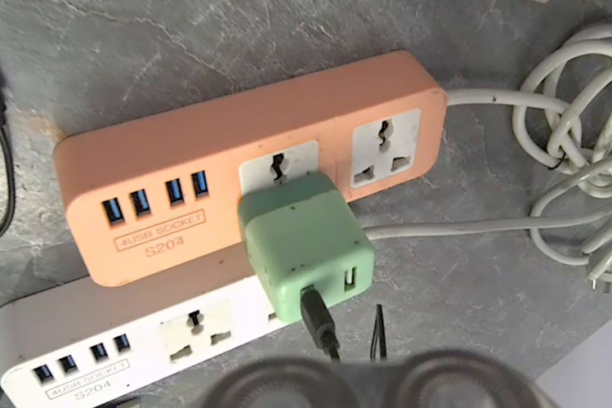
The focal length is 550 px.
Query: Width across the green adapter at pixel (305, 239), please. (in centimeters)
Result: About 4.2cm, judging by the image.
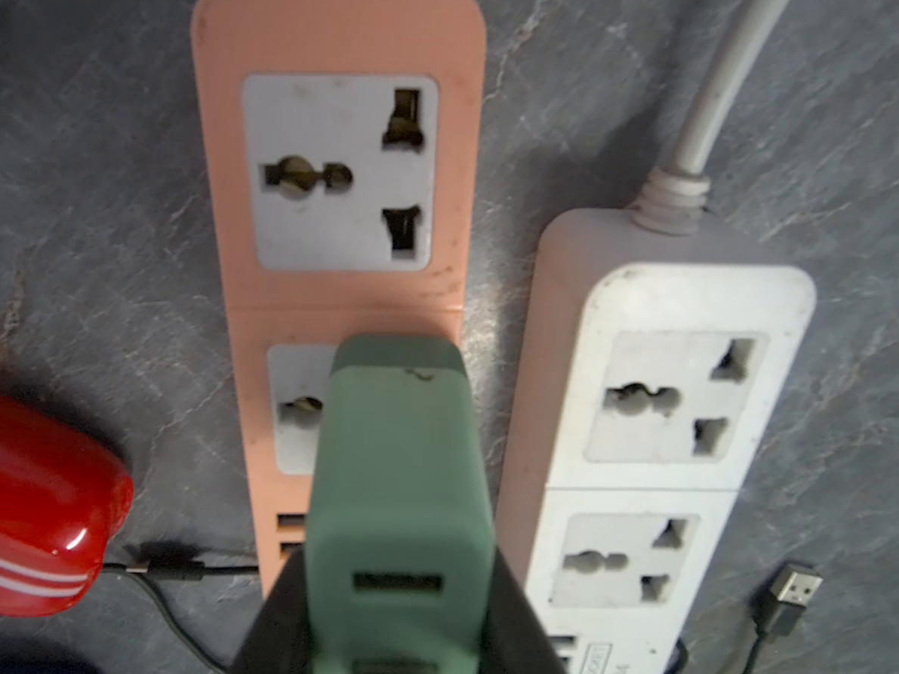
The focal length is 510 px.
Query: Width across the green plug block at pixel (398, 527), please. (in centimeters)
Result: About 2.5cm, judging by the image.
